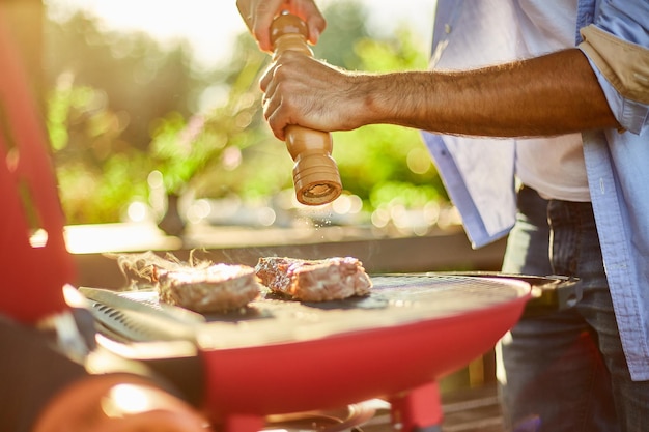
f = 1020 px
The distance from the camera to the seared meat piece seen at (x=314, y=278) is 1083 millimetres.
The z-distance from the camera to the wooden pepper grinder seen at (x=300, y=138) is 1152 millimetres.
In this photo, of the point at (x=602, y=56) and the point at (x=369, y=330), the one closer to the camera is the point at (x=369, y=330).
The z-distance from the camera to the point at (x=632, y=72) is 1099 millimetres.
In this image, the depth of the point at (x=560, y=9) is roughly 1254 millimetres.
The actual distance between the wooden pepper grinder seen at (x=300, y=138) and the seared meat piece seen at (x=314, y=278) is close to 170 millimetres.
